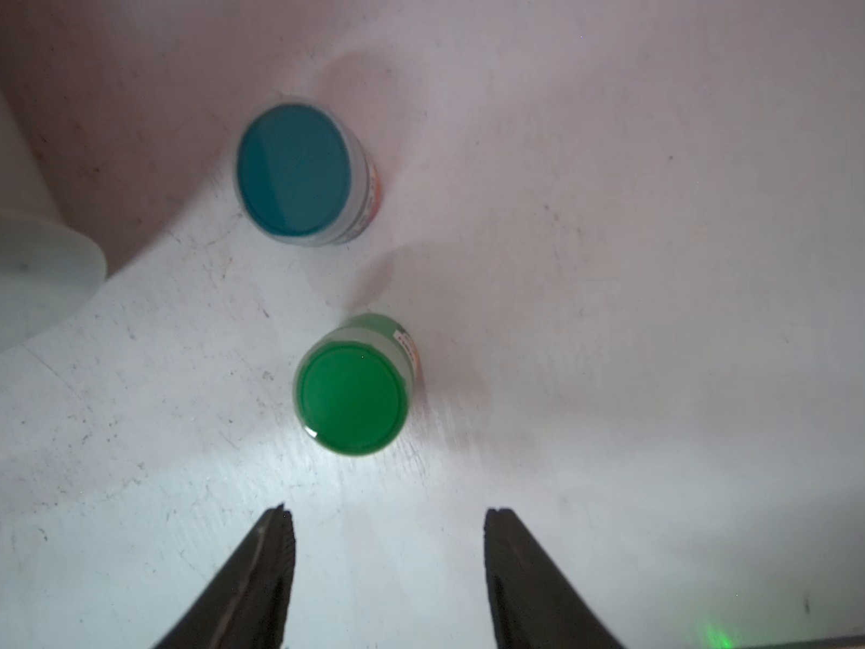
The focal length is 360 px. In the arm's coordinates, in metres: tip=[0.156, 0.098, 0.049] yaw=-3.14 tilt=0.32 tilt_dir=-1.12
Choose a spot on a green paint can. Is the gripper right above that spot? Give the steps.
Green paint can: pixel (351, 399)
Where the gripper would land: (415, 445)
Error right in the picture ≈ -0.015 m
Error up in the picture ≈ 0.028 m
Picture right, in the arm's axes = (cos(yaw), sin(yaw)) = (cos(-3.14), sin(-3.14)) = (-1.000, -0.002)
Picture up, in the arm's axes = (-sin(yaw), cos(yaw)) = (0.002, -1.000)
Move = error right × picture right + error up × picture up = -0.015 × (-1.000, -0.002) + 0.028 × (0.002, -1.000) = (0.015, -0.028) m
Goal = tip + move = (0.156, 0.098) + (0.015, -0.028) = (0.171, 0.070) m
Length of the move = √(0.015² + (-0.028)²) = 0.032 m
Lined up (within 0.02 m)? 0.032 ≥ 0.02, so no
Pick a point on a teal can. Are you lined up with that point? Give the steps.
Teal can: pixel (293, 171)
Where the gripper would land: (415, 445)
Error right in the picture ≈ -0.028 m
Error up in the picture ≈ 0.085 m
Picture right, in the arm's axes = (cos(yaw), sin(yaw)) = (cos(-3.14), sin(-3.14)) = (-1.000, -0.002)
Picture up, in the arm's axes = (-sin(yaw), cos(yaw)) = (0.002, -1.000)
Move = error right × picture right + error up × picture up = -0.028 × (-1.000, -0.002) + 0.085 × (0.002, -1.000) = (0.028, -0.085) m
Goal = tip + move = (0.156, 0.098) + (0.028, -0.085) = (0.184, 0.013) m
Length of the move = √(0.028² + (-0.085)²) = 0.089 m
Lined up (within 0.02 m)? 0.089 ≥ 0.02, so no
